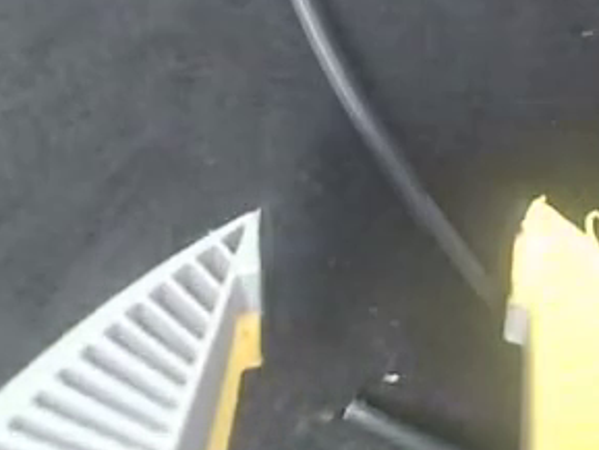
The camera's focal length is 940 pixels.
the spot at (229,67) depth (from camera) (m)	0.130
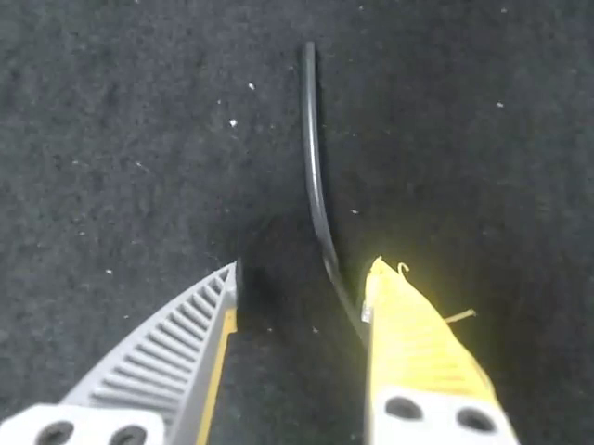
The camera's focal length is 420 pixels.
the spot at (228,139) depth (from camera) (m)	0.124
